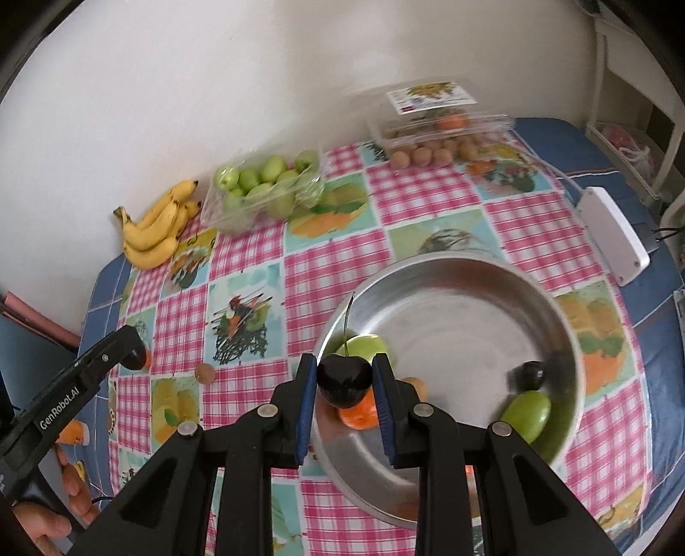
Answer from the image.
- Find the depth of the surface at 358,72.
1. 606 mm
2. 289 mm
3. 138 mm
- 2. 289 mm
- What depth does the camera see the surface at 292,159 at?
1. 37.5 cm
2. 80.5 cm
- 1. 37.5 cm
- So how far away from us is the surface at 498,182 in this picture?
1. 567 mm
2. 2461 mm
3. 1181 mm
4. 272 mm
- 4. 272 mm
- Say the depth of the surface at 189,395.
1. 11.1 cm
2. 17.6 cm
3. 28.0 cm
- 3. 28.0 cm
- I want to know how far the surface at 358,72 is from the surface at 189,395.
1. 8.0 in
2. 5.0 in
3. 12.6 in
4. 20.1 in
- 4. 20.1 in
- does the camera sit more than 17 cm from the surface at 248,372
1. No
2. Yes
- 2. Yes
